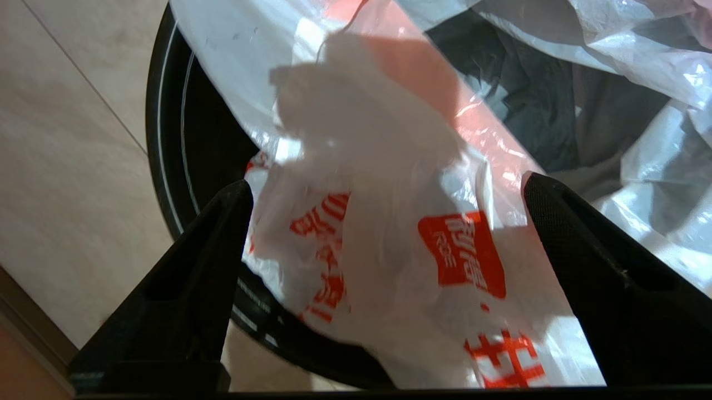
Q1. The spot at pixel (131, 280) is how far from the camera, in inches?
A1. 20.2 inches

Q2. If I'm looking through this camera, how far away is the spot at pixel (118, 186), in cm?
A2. 47.9 centimeters

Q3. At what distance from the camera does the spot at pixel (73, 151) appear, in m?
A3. 0.472 meters

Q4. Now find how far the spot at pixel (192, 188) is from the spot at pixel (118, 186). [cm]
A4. 36.2 centimeters

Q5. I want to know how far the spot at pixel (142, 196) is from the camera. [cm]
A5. 48.0 centimeters

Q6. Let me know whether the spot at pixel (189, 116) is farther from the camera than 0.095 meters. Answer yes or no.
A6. Yes

